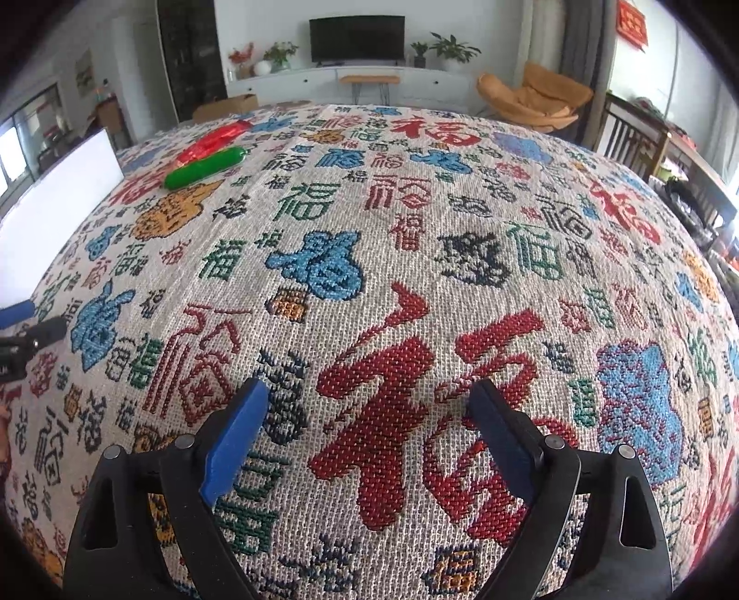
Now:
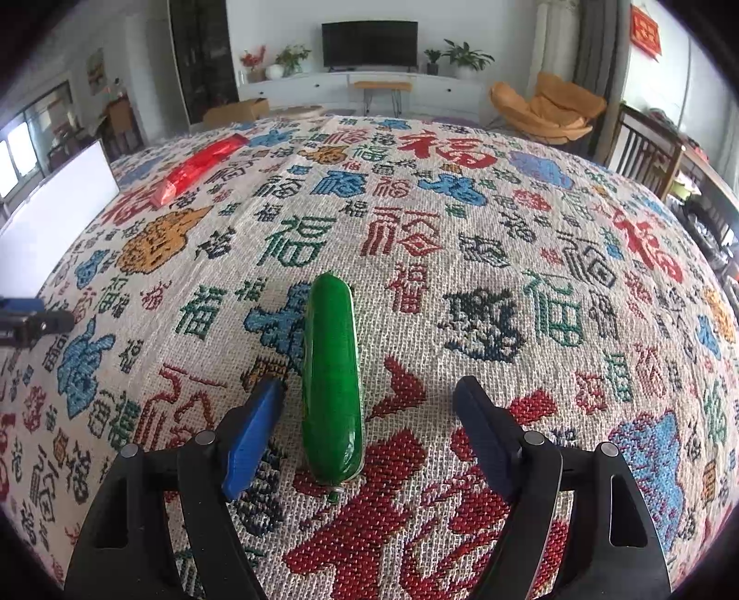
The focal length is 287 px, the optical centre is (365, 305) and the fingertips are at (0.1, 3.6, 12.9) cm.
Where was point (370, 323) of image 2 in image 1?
[377, 257]
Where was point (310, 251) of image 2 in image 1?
[320, 208]
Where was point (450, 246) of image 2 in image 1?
[441, 202]
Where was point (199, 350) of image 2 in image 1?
[223, 288]
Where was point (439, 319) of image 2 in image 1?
[435, 255]
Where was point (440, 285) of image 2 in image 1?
[434, 229]
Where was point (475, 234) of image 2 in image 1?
[461, 194]
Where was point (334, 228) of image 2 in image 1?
[339, 191]
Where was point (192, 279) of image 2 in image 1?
[212, 235]
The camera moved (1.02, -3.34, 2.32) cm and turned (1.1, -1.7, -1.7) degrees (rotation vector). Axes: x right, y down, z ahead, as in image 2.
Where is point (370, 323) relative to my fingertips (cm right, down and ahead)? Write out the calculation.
Match in image 1: (377, 257)
Lens distortion: small
Corrected for the turn = (377, 257) rotated by (-1.1, 1.7, 1.7) degrees = (387, 263)
Shift in y = 263 - 323 = -60 px
Pixels from centre = 263 - 305 = -42 px
Depth = (focal length * move down - pixels from centre * move ahead) / shift = (287 * (-3.34) - (-42) * 2.32) / (-60) = (-958.58 - (-97.44)) / (-60) = -861.14 / (-60) = 14.4 cm
Right of the camera = (x - centre x) * depth / focal length = (370 - 365) * 14.4 / 287 = 0.3 cm
Down from the camera = (y - centre y) * depth / focal length = (323 - 305) * 14.4 / 287 = 0.9 cm
Offset = (right, down, depth) - fingertips = (0.3, 0.9, 14.4) - (0.1, 3.6, 12.9) = (0.2, -2.7, 1.5) cm
If I closed now, would that point be between the fingertips? no
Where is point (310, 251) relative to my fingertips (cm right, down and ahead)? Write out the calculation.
Match in image 1: (320, 208)
Lens distortion: too large to triangulate
Estimated depth: about 17.8 cm
Right of the camera: about -3.5 cm
Down from the camera: about -3.5 cm
Offset = (right, down, depth) - fingertips = (-3.5, -3.5, 17.8) - (0.1, 3.6, 12.9) = (-3.6, -7.1, 4.9) cm
If I closed now, would that point be between the fingertips? no
